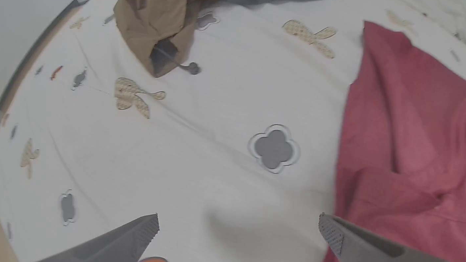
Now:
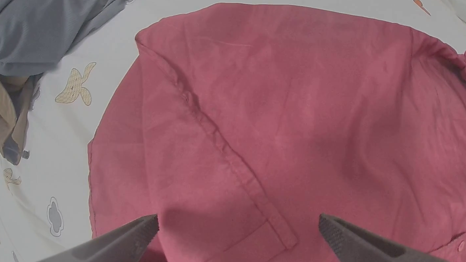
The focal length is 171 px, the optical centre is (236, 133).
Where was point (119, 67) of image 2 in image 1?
[355, 45]
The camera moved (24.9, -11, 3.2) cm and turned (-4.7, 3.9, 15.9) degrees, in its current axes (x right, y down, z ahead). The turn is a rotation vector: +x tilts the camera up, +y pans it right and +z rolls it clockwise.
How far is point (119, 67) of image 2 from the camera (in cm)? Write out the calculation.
Same point in image 1: (355, 45)
Lens distortion: too large to triangulate
Estimated depth ~ 16.4 cm
